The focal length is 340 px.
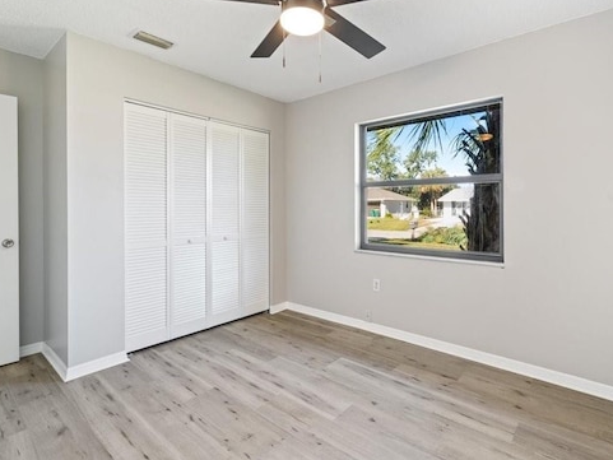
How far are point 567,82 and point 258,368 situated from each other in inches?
120

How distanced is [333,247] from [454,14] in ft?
7.78

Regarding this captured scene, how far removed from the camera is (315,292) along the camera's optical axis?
3966 millimetres

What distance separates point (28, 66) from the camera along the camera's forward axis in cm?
299

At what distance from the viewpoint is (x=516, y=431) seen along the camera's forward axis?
1925 mm

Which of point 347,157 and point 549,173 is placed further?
point 347,157

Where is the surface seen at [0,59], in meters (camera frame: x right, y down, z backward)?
(-2.49, -1.40, -2.86)

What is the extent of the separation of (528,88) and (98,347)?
3.79 m

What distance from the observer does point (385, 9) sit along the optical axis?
2.13 metres

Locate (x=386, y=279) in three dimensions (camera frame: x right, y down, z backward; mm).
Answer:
(788, 475, -3313)

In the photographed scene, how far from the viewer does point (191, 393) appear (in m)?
2.42

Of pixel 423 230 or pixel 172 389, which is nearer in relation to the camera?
pixel 172 389

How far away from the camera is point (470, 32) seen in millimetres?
2379

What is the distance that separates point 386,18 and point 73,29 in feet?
7.35

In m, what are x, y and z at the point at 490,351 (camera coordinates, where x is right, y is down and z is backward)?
(1.46, 0.95, -2.69)

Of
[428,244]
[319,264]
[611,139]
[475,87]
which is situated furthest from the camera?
[319,264]

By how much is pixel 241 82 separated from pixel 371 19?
5.35 feet

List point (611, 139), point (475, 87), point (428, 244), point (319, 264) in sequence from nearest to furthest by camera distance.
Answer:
1. point (611, 139)
2. point (475, 87)
3. point (428, 244)
4. point (319, 264)

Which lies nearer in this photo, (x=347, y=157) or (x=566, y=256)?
(x=566, y=256)

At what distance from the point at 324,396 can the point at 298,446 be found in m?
0.48

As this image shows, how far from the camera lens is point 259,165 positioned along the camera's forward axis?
3953 millimetres

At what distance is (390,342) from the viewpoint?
3.19 m

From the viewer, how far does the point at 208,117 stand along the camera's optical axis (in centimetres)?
340
